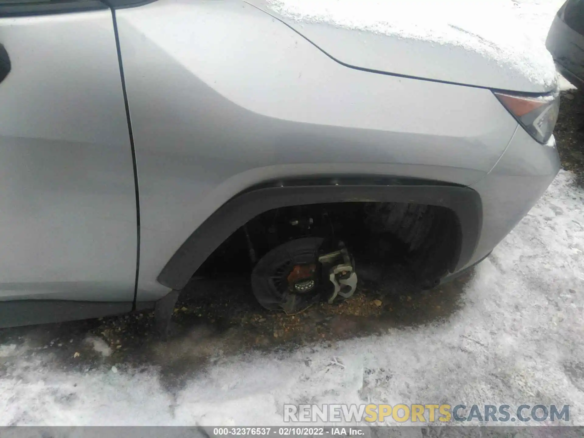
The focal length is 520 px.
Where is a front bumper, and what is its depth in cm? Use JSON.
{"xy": [512, 189], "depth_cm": 154.2}
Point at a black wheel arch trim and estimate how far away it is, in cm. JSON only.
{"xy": [323, 194], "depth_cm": 140.1}
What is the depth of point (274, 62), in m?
1.286
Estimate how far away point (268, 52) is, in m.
1.287
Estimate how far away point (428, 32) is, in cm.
141.7
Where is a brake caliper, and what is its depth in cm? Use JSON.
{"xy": [340, 272], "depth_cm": 180.3}
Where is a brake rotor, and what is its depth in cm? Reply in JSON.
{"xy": [288, 276], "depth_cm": 176.3}
